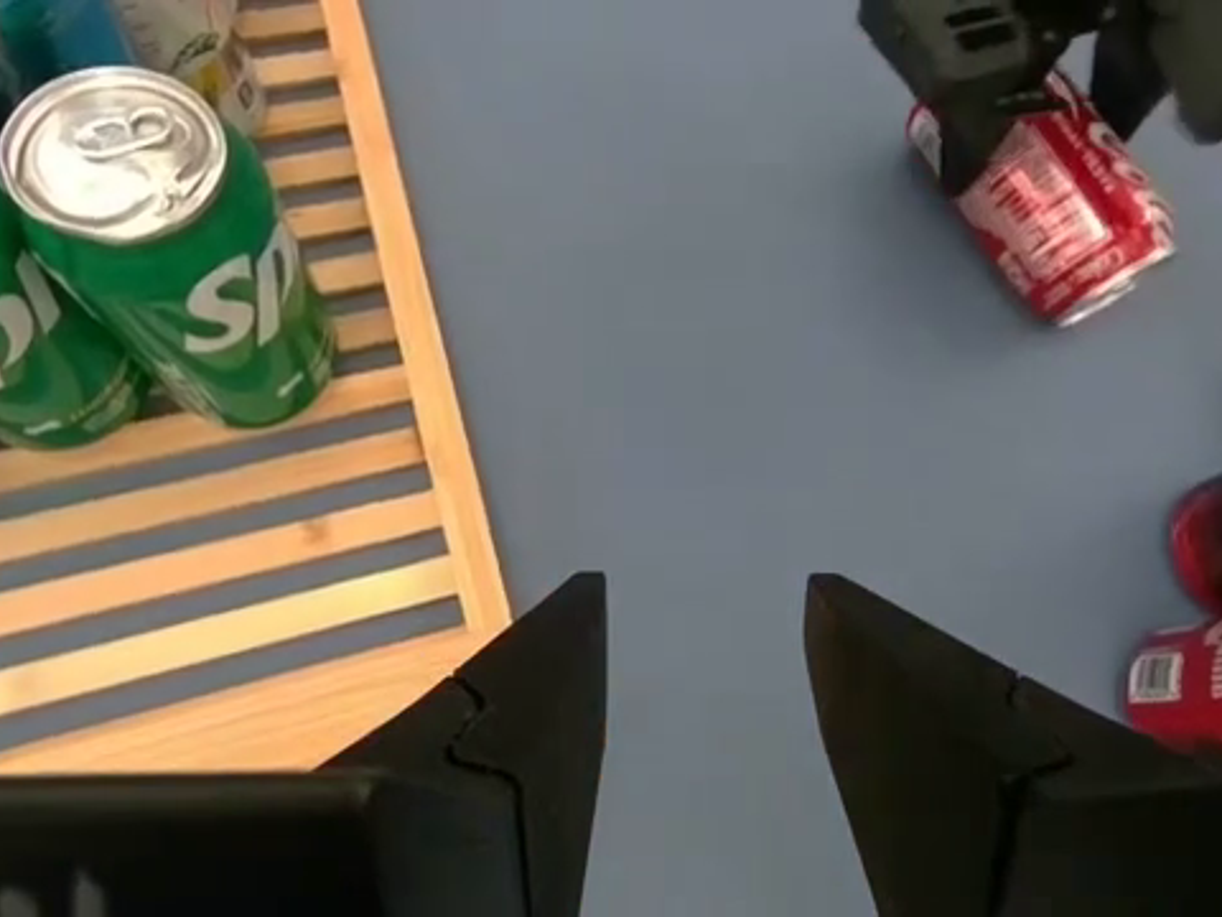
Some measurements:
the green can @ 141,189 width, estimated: 6.4 centimeters
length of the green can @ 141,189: 12.7 centimeters
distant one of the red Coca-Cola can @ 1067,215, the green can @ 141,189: the red Coca-Cola can
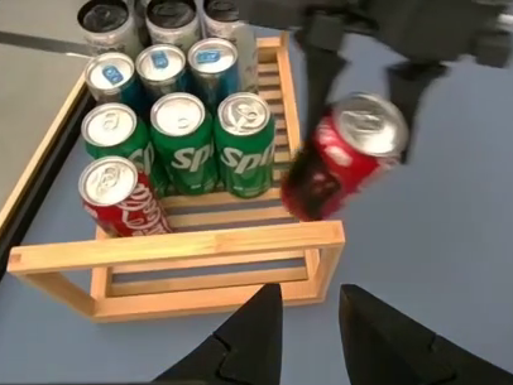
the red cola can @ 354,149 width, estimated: 5.5 centimeters
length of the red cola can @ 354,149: 11.2 centimeters
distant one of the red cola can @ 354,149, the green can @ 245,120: the green can
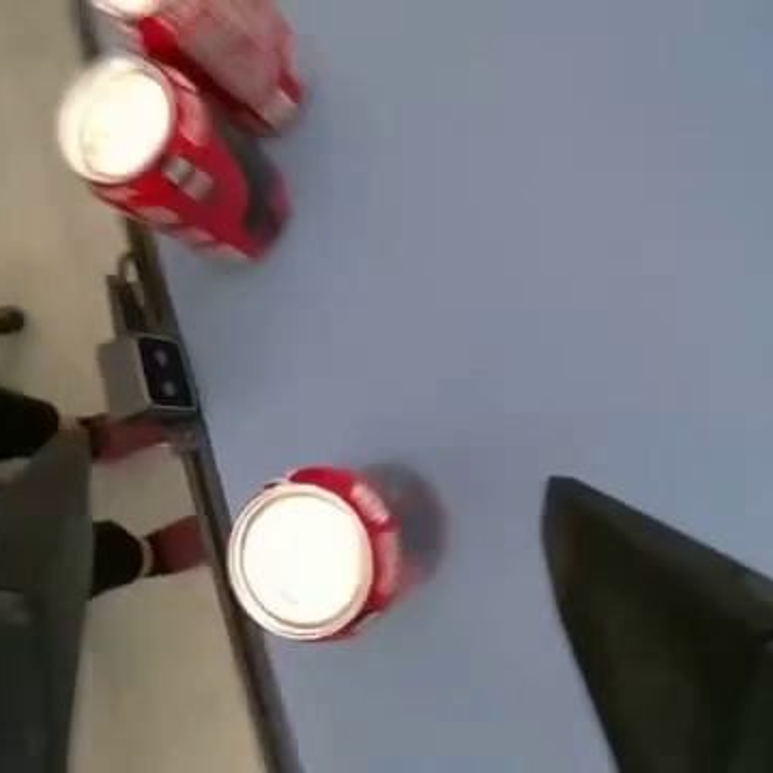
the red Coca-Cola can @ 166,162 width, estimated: 5.5 centimeters
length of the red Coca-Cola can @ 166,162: 12.9 centimeters
